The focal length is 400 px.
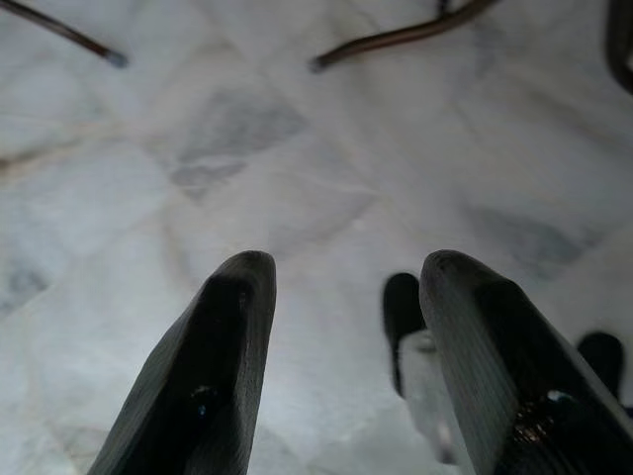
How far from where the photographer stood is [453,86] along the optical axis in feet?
2.569

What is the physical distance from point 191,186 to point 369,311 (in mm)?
391

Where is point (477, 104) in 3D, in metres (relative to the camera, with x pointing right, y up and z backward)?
(0.308, 0.260, -0.785)

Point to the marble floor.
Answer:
[297,149]

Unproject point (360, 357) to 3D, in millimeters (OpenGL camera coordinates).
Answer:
(67, -194, -655)

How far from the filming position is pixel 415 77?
0.775m

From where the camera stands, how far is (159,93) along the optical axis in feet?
2.578

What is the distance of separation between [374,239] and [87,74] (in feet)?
2.165

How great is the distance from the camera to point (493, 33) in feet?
2.625

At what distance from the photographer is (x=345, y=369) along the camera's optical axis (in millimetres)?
656

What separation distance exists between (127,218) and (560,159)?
84.0 centimetres

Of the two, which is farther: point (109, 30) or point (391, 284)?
point (109, 30)

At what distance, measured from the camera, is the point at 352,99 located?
2.486 feet

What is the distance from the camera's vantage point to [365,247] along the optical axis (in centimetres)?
68.4

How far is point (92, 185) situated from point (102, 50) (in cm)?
25.5

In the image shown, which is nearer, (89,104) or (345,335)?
(345,335)

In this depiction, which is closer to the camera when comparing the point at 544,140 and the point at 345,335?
the point at 345,335

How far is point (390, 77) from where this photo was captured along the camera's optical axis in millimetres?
769
